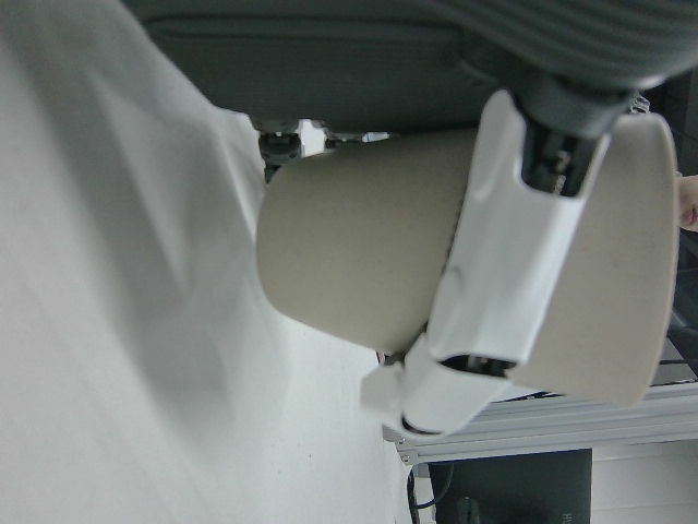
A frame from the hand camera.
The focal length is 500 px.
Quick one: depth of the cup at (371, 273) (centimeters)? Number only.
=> 11.0
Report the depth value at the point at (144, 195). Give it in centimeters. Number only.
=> 13.2
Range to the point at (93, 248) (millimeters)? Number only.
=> 109
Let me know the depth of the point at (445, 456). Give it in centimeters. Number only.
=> 61.4
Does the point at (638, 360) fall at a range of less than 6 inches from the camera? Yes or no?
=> Yes.
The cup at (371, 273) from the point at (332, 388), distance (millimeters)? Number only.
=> 229
